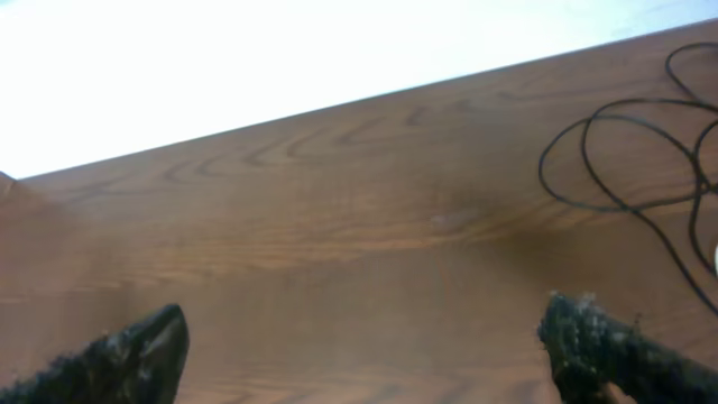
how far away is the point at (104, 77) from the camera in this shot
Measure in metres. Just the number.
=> 0.693
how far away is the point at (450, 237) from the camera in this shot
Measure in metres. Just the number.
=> 0.524
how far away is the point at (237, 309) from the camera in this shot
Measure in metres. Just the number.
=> 0.557
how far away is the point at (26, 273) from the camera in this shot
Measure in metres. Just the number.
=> 0.734
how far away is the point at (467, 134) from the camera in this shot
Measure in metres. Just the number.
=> 0.615
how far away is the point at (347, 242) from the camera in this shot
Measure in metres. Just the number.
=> 0.567
